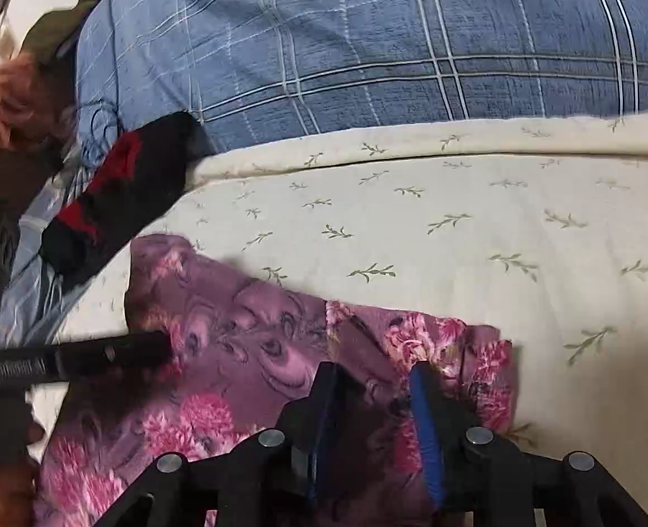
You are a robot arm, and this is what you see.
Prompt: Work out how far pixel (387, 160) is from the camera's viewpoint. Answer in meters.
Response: 0.275 m

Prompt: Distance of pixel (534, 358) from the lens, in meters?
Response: 0.115 m

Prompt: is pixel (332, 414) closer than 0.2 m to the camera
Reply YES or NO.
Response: YES

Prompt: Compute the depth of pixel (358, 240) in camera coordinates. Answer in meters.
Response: 0.213 m

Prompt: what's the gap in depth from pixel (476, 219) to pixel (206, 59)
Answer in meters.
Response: 0.160 m

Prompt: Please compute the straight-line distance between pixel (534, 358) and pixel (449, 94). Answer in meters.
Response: 0.227 m

